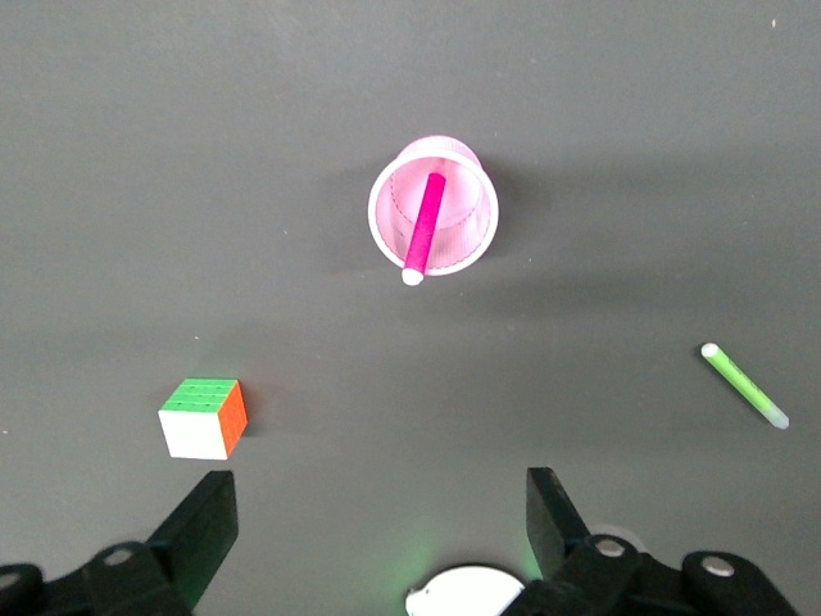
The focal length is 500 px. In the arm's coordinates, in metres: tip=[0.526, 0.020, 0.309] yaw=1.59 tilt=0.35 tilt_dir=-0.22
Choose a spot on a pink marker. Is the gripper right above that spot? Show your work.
Pink marker: pixel (414, 268)
Where the gripper would land: (425, 266)
Error right in the image ≈ -0.004 m
Error up in the image ≈ 0.019 m
Image right, in the arm's axes = (cos(yaw), sin(yaw)) = (cos(1.59), sin(1.59)) = (-0.019, 1.000)
Image up, in the arm's axes = (-sin(yaw), cos(yaw)) = (-1.000, -0.019)
Move = error right · image right + error up · image up = -0.004 · (-0.019, 1.000) + 0.019 · (-1.000, -0.019) = (-0.019, -0.004) m
Target = tip + move = (0.526, 0.020) + (-0.019, -0.004) = (0.507, 0.016) m
Length of the move = √((-0.019)² + (-0.004)²) = 0.019 m
Lined up (within 0.02 m)? 0.019 < 0.02, so yes
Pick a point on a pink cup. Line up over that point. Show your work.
Pink cup: pixel (463, 223)
Where the gripper would land: (425, 266)
Error right in the image ≈ 0.029 m
Error up in the image ≈ 0.015 m
Image right, in the arm's axes = (cos(yaw), sin(yaw)) = (cos(1.59), sin(1.59)) = (-0.019, 1.000)
Image up, in the arm's axes = (-sin(yaw), cos(yaw)) = (-1.000, -0.019)
Move = error right · image right + error up · image up = 0.029 · (-0.019, 1.000) + 0.015 · (-1.000, -0.019) = (-0.016, 0.029) m
Target = tip + move = (0.526, 0.020) + (-0.016, 0.029) = (0.510, 0.049) m
Length of the move = √((-0.016)² + 0.029²) = 0.033 m
Lined up before the move (within 0.02 m)? 0.033 ≥ 0.02, so no
